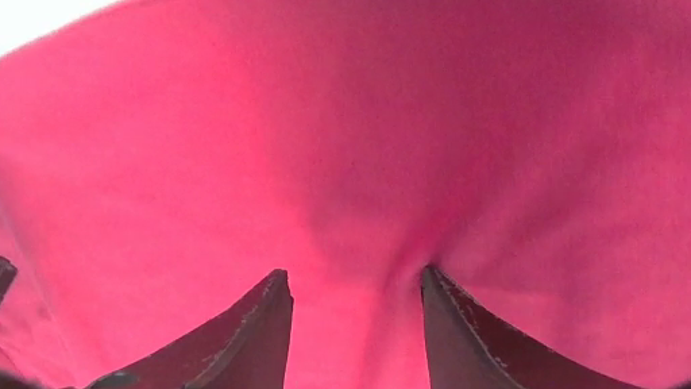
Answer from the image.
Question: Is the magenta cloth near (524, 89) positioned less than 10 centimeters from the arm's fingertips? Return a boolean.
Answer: True

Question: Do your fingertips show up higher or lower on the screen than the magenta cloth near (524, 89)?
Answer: Lower

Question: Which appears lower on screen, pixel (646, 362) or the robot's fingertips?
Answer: Pixel (646, 362)

